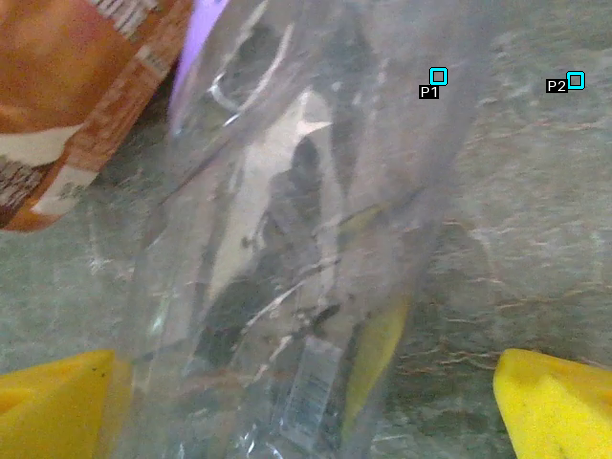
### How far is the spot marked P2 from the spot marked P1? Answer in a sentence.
As the crow flies, the spot marked P2 to the spot marked P1 is 3.2 cm.

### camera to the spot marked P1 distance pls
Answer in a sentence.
Seen from the camera, the spot marked P1 lies at a depth of 9.7 cm.

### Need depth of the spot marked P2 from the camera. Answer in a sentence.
The spot marked P2 has a depth from the camera of 9.0 cm.

